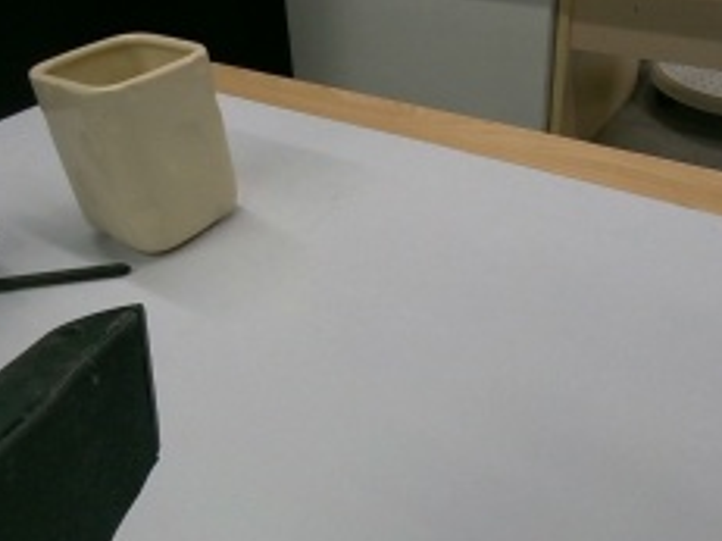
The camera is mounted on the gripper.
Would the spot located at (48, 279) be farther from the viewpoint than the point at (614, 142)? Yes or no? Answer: no
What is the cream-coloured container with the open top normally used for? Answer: It is normally used for holding drinks or small items.
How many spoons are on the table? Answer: There are no spoons on the table.
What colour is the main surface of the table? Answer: White or pale grey
